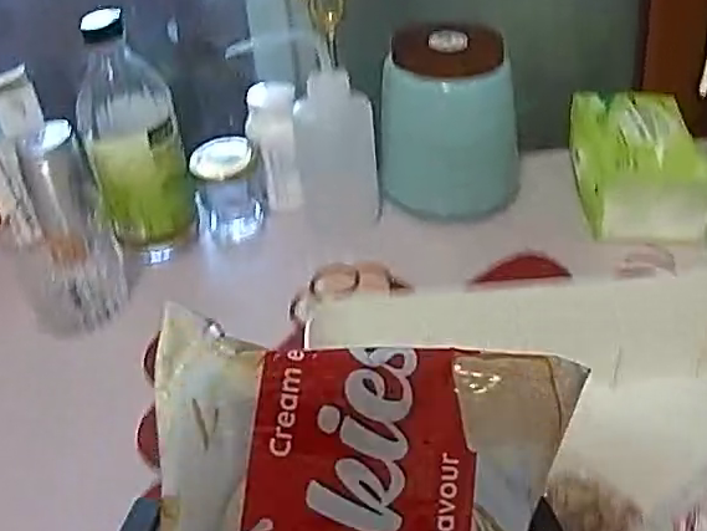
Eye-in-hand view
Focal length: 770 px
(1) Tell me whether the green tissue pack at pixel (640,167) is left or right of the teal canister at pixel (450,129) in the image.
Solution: Right
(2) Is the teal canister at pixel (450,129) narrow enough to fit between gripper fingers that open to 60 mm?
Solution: No
